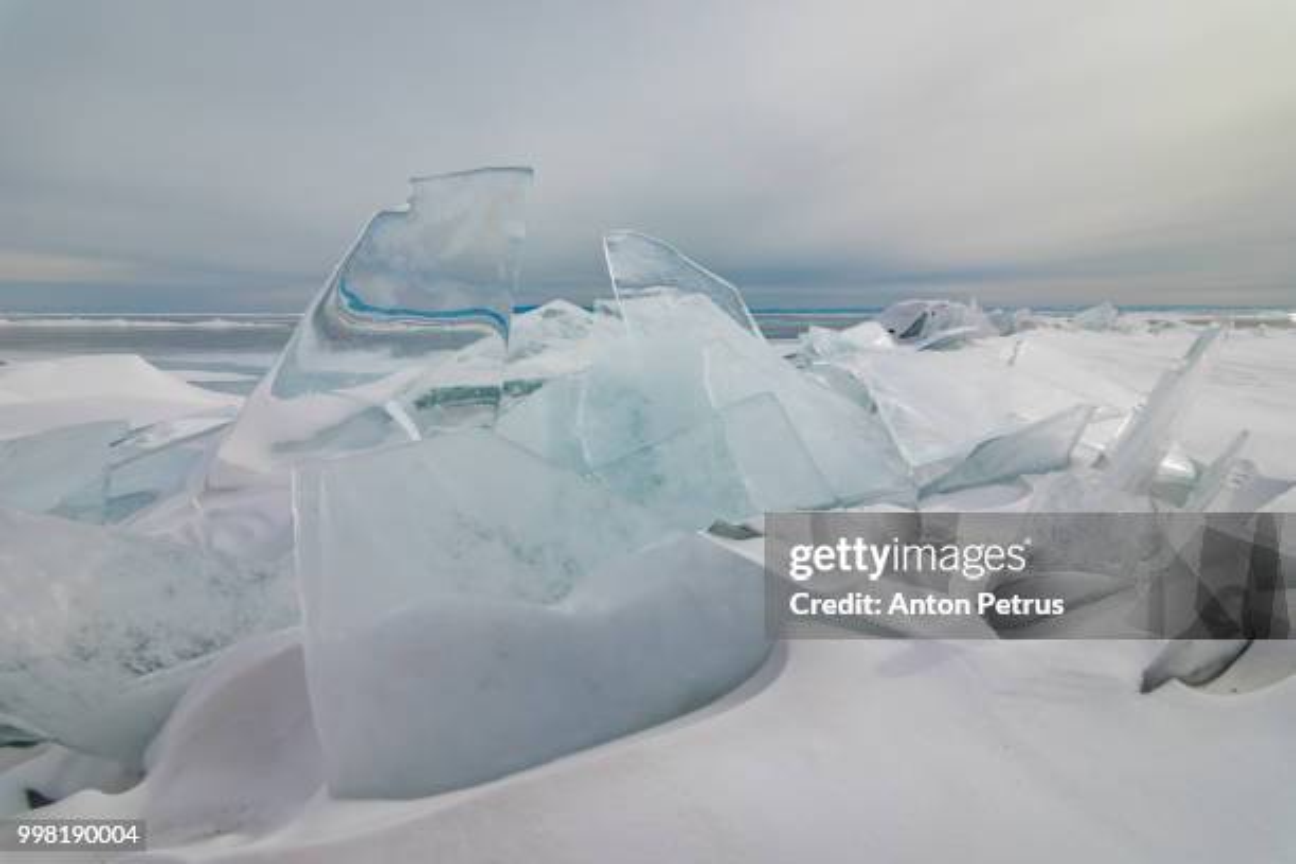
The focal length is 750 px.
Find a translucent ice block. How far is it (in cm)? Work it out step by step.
Location: (498, 615)
Endpoints: (308, 606), (761, 623)
Span in the image = sqrt((761 - 308)^2 + (623 - 606)^2) = 453 px
Real span ≈ 70.1 cm
Distance = focal length * real span / span in the image = 750 * 70.1 / 453 = 116.1 cm
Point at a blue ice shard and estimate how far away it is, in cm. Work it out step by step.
Location: (397, 329)
Endpoints: (236, 486), (528, 168)
Span in the image = sqrt((528 - 236)^2 + (486 - 168)^2) = 432 px
Real span ≈ 101.6 cm
Distance = focal length * real span / span in the image = 750 * 101.6 / 432 = 176.4 cm
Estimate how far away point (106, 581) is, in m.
1.242
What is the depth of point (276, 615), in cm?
137.5
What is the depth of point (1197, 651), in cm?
113.3
